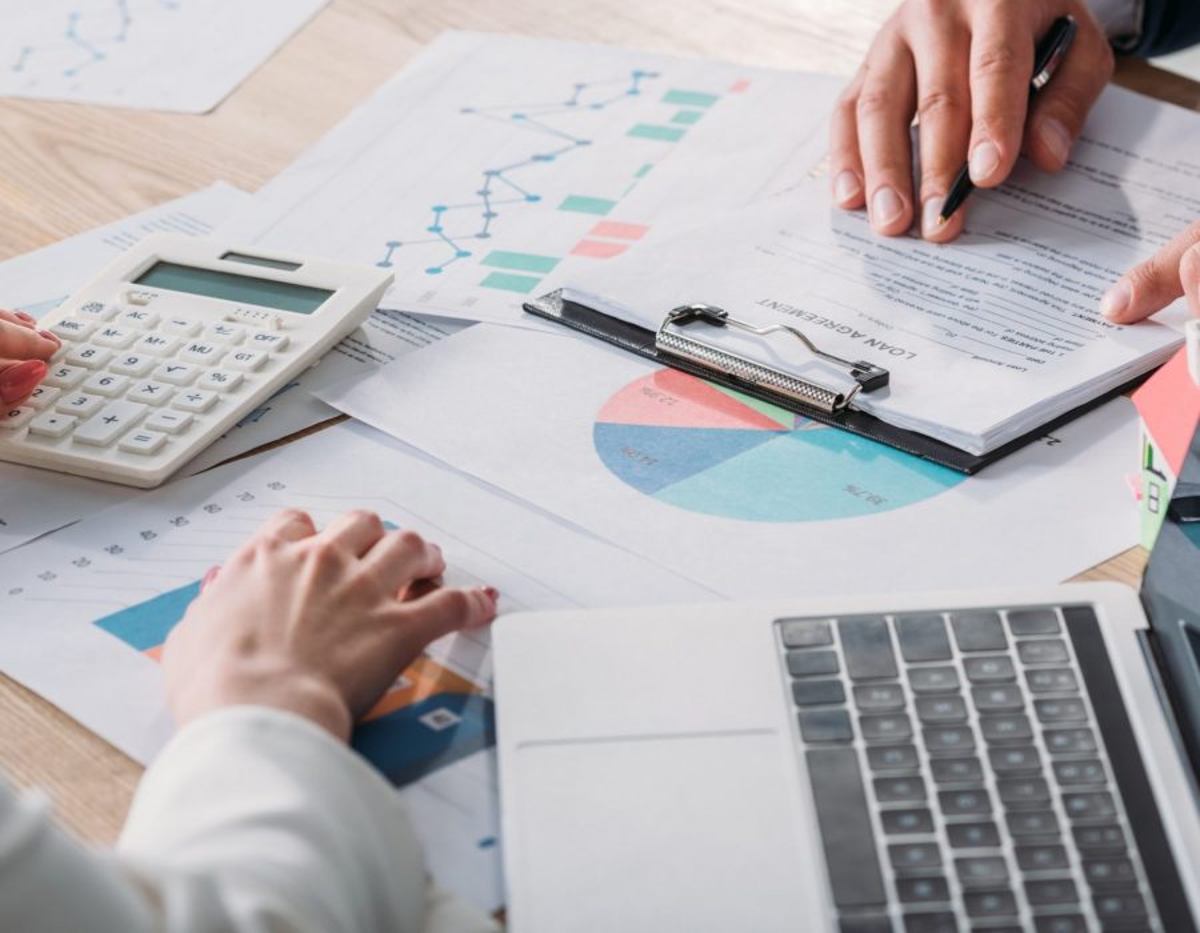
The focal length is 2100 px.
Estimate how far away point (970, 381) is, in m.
0.864
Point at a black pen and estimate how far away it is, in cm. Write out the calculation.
Position in the image: (1036, 83)
Edge pixels: (938, 221), (1074, 19)
Size in pixels = sqrt((1074 - 938)^2 + (221 - 19)^2) = 244 px
Real size ≈ 12.0 cm
Depth = focal length * real size / size in pixels = 2100 * 12.0 / 244 = 103.3 cm
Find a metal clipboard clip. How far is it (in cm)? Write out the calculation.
Position in the image: (754, 368)
Edge pixels: (660, 328), (882, 387)
Size in pixels = sqrt((882 - 660)^2 + (387 - 328)^2) = 230 px
Real size ≈ 9.6 cm
Depth = focal length * real size / size in pixels = 2100 * 9.6 / 230 = 87.7 cm
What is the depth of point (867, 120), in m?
1.023
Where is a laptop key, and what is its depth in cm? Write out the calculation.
Position in the image: (846, 828)
Edge pixels: (828, 748), (864, 907)
Size in pixels = sqrt((864 - 828)^2 + (907 - 748)^2) = 163 px
Real size ≈ 5.3 cm
Depth = focal length * real size / size in pixels = 2100 * 5.3 / 163 = 68.3 cm
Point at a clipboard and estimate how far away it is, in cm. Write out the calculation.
Position in the image: (779, 380)
Edge pixels: (523, 305), (1126, 391)
Size in pixels = sqrt((1126 - 523)^2 + (391 - 305)^2) = 609 px
Real size ≈ 25.6 cm
Depth = focal length * real size / size in pixels = 2100 * 25.6 / 609 = 88.3 cm
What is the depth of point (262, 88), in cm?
115.3
